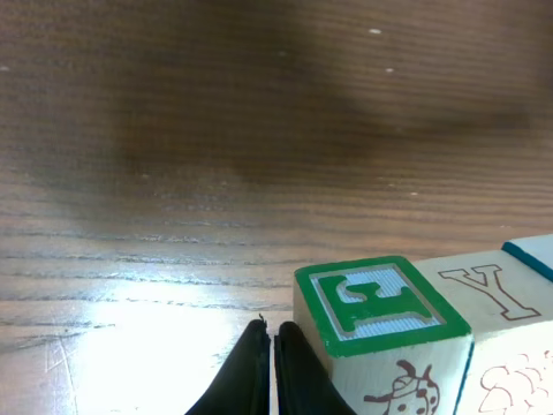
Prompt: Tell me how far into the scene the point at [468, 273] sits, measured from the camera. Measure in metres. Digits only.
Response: 0.097

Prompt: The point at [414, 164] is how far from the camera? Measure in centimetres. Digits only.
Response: 17.6

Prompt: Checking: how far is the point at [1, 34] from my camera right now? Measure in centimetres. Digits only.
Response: 12.4

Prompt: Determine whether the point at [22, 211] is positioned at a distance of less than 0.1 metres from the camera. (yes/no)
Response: no

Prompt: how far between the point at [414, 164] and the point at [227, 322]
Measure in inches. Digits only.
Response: 4.4

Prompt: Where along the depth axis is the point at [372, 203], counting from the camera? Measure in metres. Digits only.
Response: 0.173

